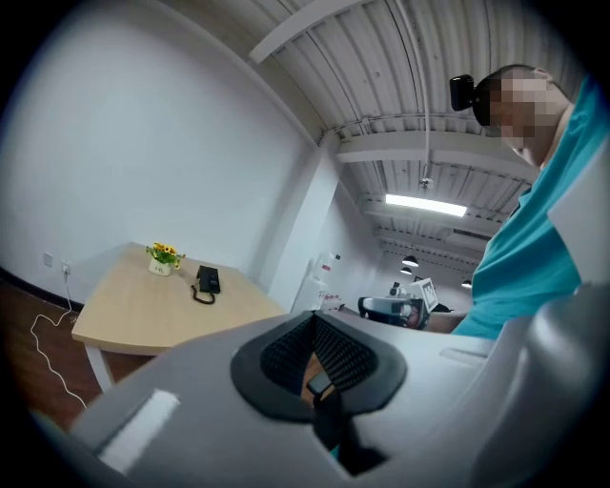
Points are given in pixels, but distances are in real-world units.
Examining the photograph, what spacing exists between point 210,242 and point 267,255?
59.0 centimetres

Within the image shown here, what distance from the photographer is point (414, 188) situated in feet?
6.303

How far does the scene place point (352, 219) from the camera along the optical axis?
110.40 inches

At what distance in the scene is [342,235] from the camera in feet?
8.681

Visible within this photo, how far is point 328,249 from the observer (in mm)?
2391

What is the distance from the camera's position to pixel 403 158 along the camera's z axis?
1238mm

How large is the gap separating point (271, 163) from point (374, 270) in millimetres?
4343

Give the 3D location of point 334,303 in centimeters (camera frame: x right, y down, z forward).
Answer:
(55.0, 121.9, 270.8)

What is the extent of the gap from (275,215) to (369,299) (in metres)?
1.379

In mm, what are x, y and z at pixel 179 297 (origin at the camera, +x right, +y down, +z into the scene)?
(-522, 229, 459)

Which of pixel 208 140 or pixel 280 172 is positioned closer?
pixel 208 140

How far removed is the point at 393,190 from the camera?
2239 mm

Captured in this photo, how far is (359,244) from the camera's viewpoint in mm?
3341

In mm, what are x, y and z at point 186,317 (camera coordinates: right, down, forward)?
(-419, 264, 382)

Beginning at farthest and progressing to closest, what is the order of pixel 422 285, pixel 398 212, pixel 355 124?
1. pixel 398 212
2. pixel 355 124
3. pixel 422 285

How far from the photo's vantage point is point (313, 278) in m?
1.830

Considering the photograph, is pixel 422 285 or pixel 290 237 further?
pixel 290 237

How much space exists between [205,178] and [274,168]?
652 mm

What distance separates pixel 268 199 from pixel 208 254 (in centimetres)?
74.7

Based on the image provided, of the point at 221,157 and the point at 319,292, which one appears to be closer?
the point at 221,157

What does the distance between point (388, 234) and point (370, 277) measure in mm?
1492

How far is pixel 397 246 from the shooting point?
419.4 cm

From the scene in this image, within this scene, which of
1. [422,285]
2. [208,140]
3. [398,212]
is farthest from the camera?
[398,212]
